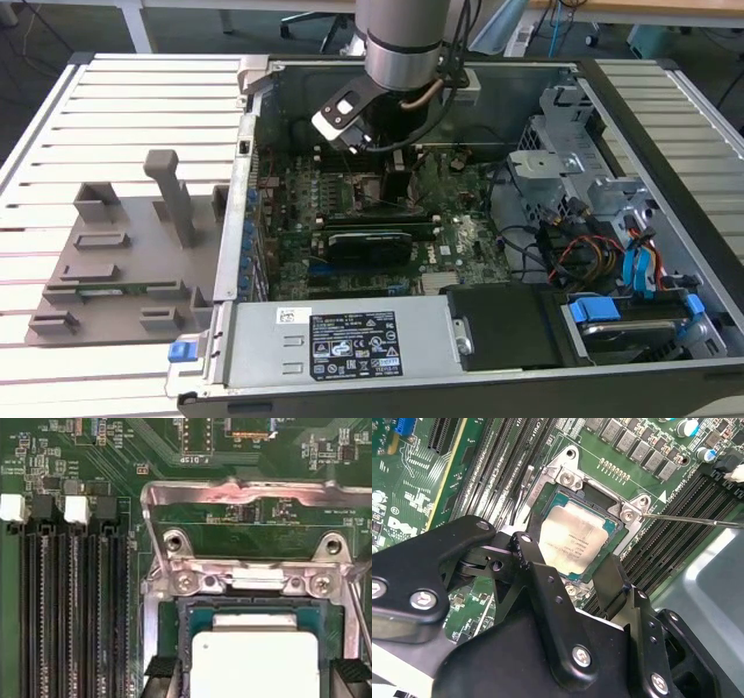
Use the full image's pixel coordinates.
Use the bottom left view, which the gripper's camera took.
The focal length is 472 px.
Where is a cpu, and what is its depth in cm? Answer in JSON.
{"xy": [253, 692], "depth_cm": 15.5}
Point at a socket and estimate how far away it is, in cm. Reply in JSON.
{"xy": [253, 611], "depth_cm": 15.9}
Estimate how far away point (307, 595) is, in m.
0.160
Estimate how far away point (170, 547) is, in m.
0.166
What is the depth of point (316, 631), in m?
0.159
